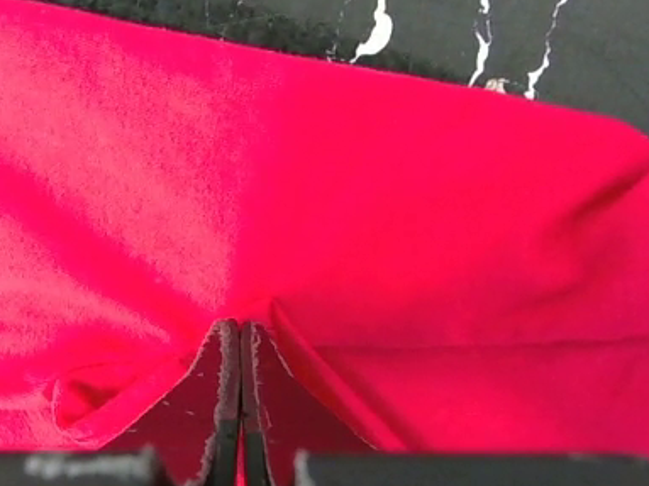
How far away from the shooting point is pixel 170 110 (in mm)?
149

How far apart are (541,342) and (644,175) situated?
4.0 cm

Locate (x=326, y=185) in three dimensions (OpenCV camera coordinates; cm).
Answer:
(0.0, -1.3, 14.7)

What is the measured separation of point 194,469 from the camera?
0.07m

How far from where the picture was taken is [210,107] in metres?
0.15

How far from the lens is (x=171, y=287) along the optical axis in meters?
0.15

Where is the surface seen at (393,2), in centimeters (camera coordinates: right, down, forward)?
(1.5, -5.1, 14.5)

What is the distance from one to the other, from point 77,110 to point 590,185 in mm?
114

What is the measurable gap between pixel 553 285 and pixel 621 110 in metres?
0.04

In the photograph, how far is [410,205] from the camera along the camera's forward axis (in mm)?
145

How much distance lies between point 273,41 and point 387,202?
0.04 metres

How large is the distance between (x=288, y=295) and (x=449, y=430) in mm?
46

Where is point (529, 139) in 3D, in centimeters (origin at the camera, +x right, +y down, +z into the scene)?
(4.1, -2.1, 14.1)

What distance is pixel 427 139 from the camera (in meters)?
0.14

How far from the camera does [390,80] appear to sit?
0.14m

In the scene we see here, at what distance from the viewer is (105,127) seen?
0.498 feet

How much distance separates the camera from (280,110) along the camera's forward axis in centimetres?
14.6

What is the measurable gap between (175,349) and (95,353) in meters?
0.02
